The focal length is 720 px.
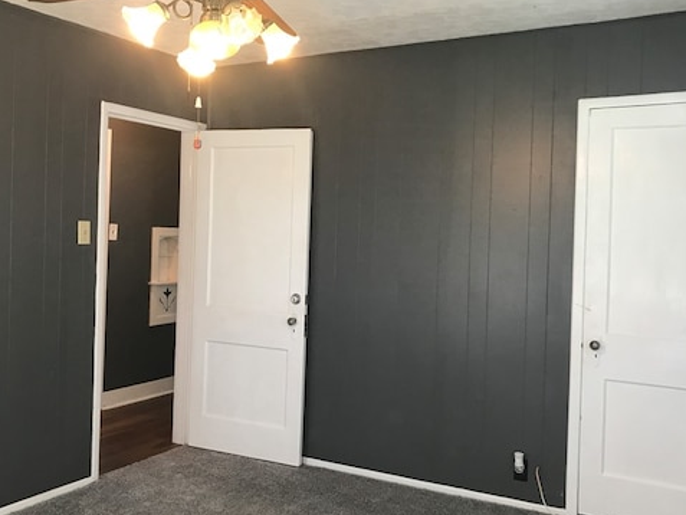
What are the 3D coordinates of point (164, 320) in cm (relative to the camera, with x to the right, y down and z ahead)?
(-147, 51, 584)

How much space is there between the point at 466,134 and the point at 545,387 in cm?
136

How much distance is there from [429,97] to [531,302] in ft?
4.01

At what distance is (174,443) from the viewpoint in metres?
4.54

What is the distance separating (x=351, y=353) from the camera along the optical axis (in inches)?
164

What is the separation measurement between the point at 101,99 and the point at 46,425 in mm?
1713

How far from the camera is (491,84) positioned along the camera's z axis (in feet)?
12.3

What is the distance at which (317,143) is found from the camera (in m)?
4.23

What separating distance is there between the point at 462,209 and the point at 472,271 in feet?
1.09

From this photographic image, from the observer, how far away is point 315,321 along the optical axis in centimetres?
426

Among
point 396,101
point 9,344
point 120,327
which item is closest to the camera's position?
point 9,344

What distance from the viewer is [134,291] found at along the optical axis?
219 inches

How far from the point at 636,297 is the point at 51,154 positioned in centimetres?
293

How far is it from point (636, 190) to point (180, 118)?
102 inches

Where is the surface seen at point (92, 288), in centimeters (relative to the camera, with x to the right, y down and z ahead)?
(-133, 16, 377)

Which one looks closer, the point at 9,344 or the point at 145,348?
the point at 9,344

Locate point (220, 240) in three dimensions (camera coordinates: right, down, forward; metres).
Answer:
(-0.75, -0.10, 4.39)

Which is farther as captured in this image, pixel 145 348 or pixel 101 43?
pixel 145 348

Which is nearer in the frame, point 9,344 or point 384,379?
point 9,344

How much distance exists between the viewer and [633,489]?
3.51 meters

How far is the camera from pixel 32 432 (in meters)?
3.51

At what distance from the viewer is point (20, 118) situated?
11.0 feet

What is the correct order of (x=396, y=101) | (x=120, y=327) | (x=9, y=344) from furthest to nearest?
1. (x=120, y=327)
2. (x=396, y=101)
3. (x=9, y=344)
